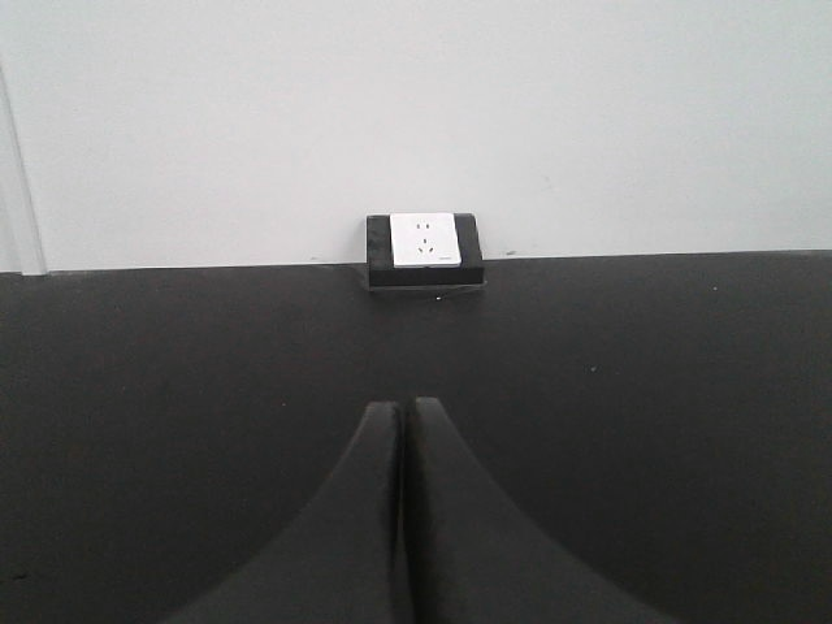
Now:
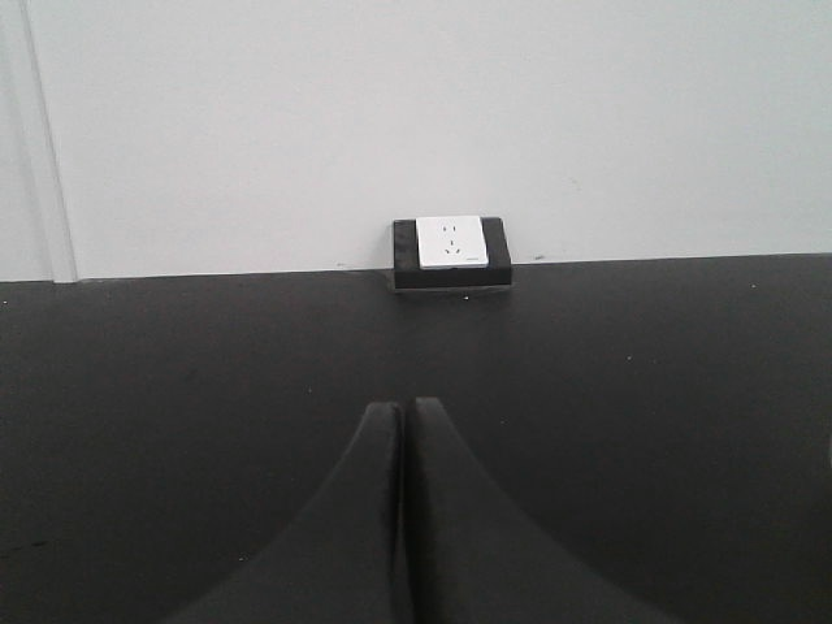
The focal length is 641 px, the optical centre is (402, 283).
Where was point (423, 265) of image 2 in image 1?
[396, 264]
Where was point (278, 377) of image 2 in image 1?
[253, 387]
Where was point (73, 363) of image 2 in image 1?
[45, 370]
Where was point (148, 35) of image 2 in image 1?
[115, 25]
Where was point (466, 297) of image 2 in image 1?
[438, 296]
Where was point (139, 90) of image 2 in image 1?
[106, 80]
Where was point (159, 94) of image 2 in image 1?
[126, 85]
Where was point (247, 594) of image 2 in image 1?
on the gripper
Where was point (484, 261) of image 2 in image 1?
[456, 261]
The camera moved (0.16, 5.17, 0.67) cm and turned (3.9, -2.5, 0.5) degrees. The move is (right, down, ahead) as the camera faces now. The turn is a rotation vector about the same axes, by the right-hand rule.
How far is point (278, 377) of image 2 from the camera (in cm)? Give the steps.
Match in image 1: (253, 387)
Lens distortion: small
Corrected for the turn = (253, 387) rotated by (-3.9, 2.5, -0.5) degrees = (282, 432)
Parallax in y = 432 - 377 = 55 px
Pixels from centre = 432 - 283 = 149 px
Depth = (focal length * move down - pixels from centre * move ahead) / parallax = (641 * 5.17 - 149 * 0.67) / 55 = (3313.97 - 99.83) / 55 = 3214.14 / 55 = 58.4 cm
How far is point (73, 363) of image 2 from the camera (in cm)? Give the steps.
Match in image 1: (45, 370)
Lens distortion: small
Corrected for the turn = (45, 370) rotated by (-3.9, 2.5, -0.5) degrees = (78, 415)
Parallax in y = 415 - 363 = 52 px
Pixels from centre = 415 - 283 = 132 px
Depth = (focal length * move down - pixels from centre * move ahead) / parallax = (641 * 5.17 - 132 * 0.67) / 52 = (3313.97 - 88.44) / 52 = 3225.53 / 52 = 62.0 cm
